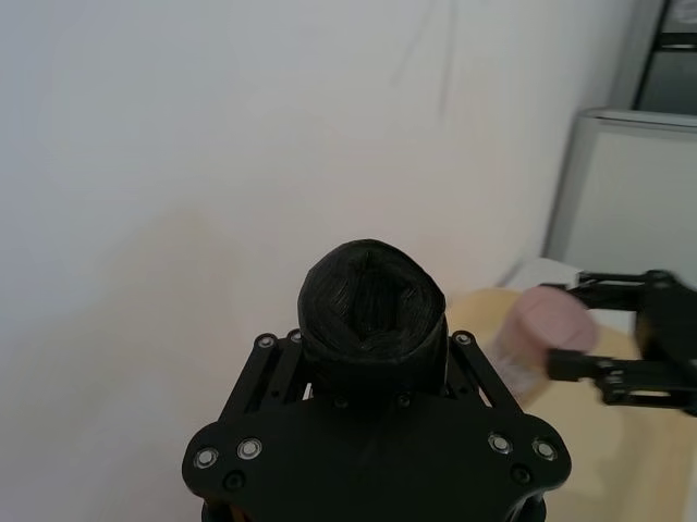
Looking at this photo, what's the depth of point 312,407 (inches)? Tell me briefly.
=> The distance from the camera to point 312,407 is 4.6 in.
Could you estimate how far point 235,465 is from the camera (inches)? Tell me briefly.
=> Seen from the camera, point 235,465 lies at a depth of 4.0 in.
Which sits in front relative to the camera, point 153,494 or point 58,352? Tell me briefly.
=> Comparing point 153,494 with point 58,352, the nearer to the camera is point 58,352.
